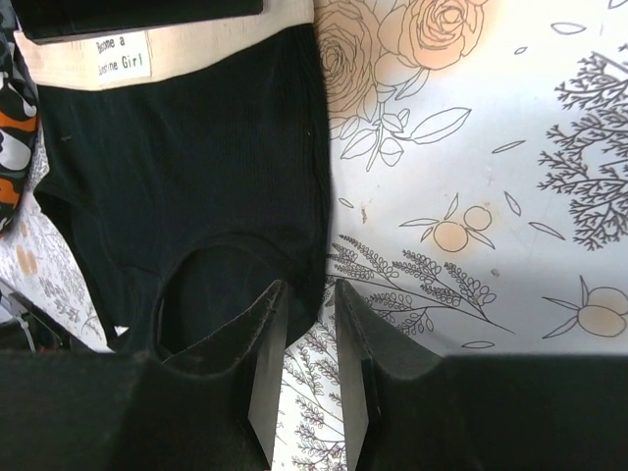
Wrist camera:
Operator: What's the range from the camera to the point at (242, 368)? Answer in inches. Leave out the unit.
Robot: 2.7
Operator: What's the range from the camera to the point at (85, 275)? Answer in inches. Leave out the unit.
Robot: 12.9
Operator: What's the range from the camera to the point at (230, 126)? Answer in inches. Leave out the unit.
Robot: 7.0
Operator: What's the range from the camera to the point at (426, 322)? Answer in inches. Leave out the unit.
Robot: 5.6
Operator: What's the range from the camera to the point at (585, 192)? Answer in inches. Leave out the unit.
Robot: 4.1
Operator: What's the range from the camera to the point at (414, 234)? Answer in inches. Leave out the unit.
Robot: 5.4
